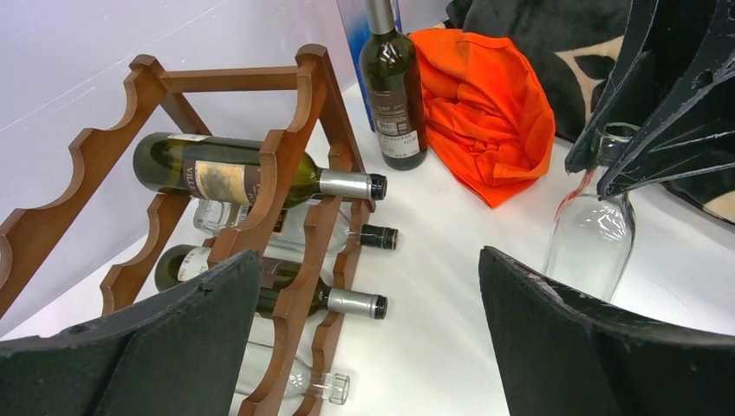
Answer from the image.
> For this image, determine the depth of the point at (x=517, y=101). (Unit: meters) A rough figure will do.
0.53m
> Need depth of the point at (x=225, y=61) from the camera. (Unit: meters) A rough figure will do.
0.58m
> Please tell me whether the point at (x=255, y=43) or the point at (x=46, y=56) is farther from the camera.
the point at (x=255, y=43)
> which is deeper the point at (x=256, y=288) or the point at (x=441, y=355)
the point at (x=441, y=355)
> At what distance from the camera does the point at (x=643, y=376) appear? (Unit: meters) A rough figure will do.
0.06m
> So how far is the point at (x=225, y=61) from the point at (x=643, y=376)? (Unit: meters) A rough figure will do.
0.64m
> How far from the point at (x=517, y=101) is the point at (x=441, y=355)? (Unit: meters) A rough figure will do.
0.36m
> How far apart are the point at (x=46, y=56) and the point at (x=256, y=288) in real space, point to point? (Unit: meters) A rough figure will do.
0.50m
